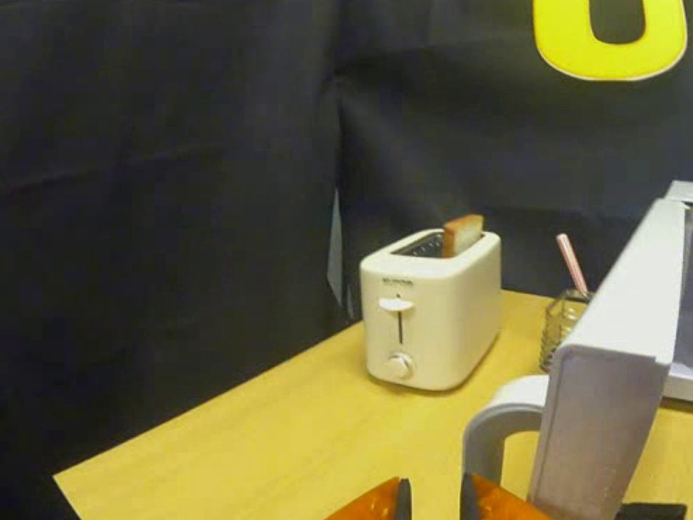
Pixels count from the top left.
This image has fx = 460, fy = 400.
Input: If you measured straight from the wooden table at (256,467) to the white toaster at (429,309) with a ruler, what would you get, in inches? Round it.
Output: About 10 in.
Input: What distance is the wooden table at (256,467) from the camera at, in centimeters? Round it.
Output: About 40 cm from the camera.
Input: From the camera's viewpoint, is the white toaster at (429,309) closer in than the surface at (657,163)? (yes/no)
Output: Yes.
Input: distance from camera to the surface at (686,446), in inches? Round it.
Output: That's 12 in.
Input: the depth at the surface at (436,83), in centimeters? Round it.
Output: It's 86 cm away.
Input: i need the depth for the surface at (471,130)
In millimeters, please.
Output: 836 mm.
